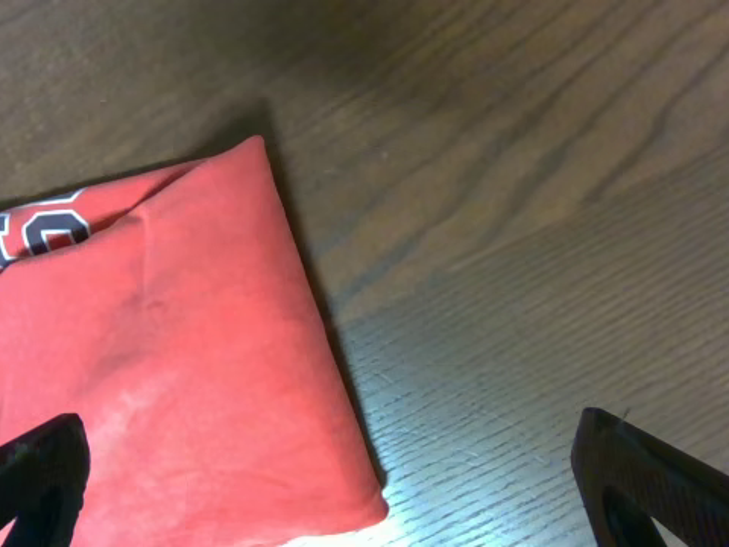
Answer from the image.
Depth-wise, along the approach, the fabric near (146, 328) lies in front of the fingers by 9.8 centimeters.
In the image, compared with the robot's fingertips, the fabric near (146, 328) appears higher.
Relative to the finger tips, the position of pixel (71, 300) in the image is higher.
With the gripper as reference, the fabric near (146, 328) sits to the left.
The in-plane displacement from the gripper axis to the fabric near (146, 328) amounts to 7.3 centimeters left and 3.2 centimeters down.
